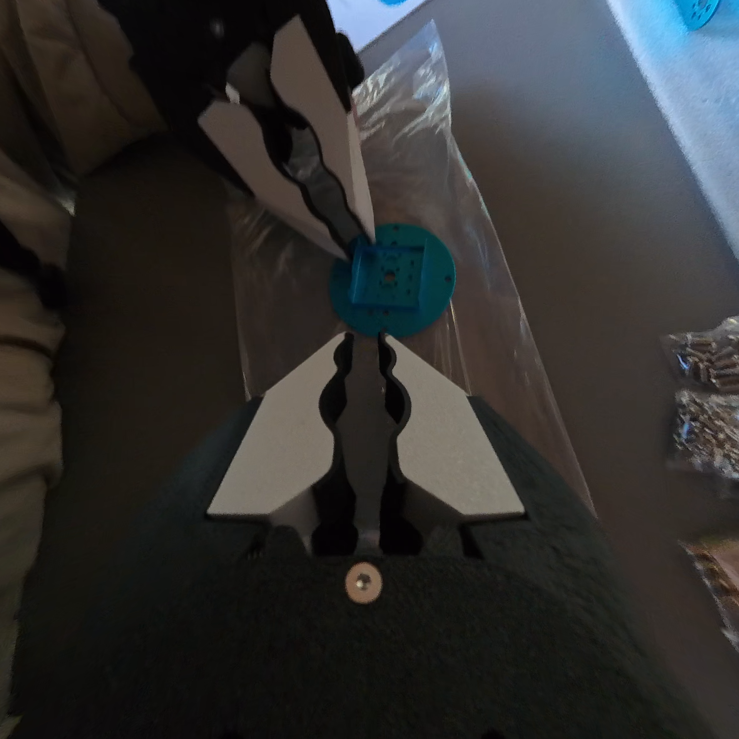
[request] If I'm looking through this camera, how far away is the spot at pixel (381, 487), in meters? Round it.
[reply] 0.17
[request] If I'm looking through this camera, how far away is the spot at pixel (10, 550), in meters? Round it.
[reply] 0.19
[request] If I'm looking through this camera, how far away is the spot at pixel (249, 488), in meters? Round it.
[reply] 0.07
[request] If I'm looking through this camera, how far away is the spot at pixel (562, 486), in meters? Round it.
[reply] 0.07
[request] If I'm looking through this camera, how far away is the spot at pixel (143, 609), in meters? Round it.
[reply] 0.05
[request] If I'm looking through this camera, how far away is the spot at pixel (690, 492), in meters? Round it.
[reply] 0.15
